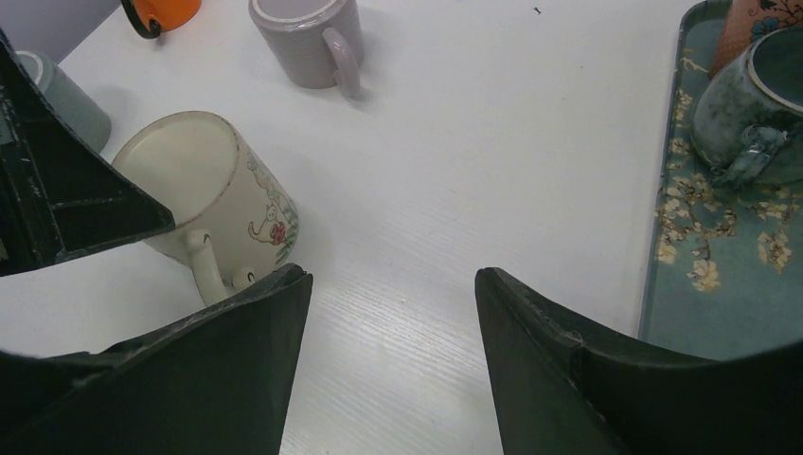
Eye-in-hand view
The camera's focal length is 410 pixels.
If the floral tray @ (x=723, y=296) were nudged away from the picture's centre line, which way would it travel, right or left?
right

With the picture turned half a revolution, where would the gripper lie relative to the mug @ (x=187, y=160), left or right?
left

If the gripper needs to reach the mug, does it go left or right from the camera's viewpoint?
left

